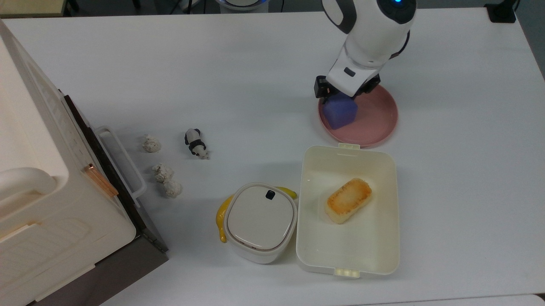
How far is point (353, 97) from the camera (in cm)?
90.1
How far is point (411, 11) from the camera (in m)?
0.587
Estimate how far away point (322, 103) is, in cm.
90.2
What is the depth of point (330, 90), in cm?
84.9
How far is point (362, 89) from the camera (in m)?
0.875
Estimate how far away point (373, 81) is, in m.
0.835
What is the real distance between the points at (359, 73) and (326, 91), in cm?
17.0
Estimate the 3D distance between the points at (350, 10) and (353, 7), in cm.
0.6
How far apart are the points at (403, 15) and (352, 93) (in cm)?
16.6
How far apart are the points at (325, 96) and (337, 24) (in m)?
0.221
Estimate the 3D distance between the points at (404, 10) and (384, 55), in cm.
9.9
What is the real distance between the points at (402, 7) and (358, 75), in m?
0.149
